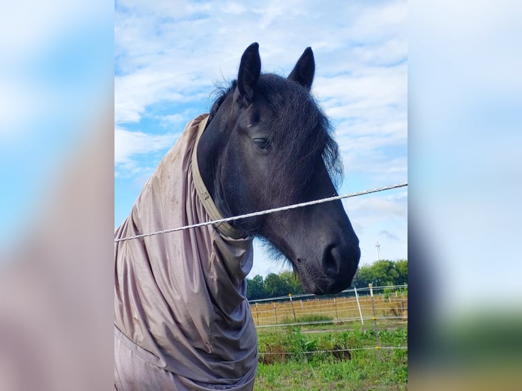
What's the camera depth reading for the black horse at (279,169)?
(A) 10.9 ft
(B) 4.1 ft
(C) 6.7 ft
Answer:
C
